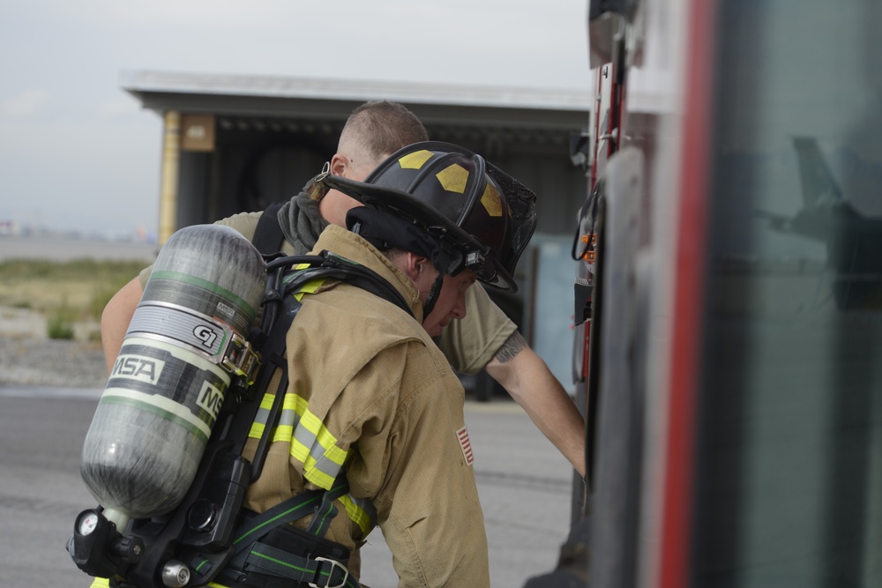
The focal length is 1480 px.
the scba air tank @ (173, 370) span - 48 cm
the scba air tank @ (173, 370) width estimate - 17 cm
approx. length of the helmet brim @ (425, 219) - 35 cm
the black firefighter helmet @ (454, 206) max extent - 35 cm
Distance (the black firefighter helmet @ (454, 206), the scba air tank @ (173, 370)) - 54 cm
